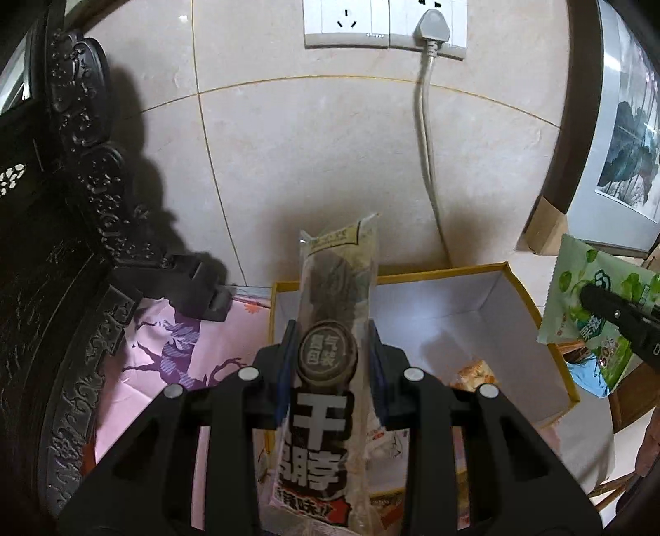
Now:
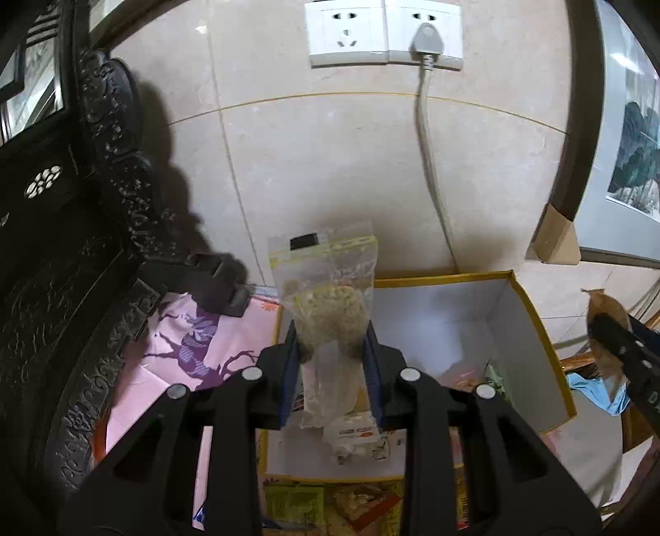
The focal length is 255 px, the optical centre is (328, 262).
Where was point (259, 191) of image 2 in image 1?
[240, 183]
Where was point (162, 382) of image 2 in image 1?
[145, 397]
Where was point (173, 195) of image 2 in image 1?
[145, 191]
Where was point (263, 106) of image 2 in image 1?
[247, 89]
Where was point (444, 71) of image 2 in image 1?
[447, 59]
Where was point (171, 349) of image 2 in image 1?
[152, 361]
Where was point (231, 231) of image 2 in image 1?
[208, 229]
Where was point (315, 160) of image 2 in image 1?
[303, 149]
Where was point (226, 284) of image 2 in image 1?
[206, 286]
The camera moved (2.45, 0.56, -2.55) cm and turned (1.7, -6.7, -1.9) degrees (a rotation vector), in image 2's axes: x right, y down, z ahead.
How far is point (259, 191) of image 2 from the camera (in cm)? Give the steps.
Same point in image 1: (240, 183)
Lens distortion: too large to triangulate
Estimated depth: about 34.6 cm
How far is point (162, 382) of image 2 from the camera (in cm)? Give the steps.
Same point in image 1: (145, 397)
Lens distortion: too large to triangulate
Estimated depth: about 31.7 cm
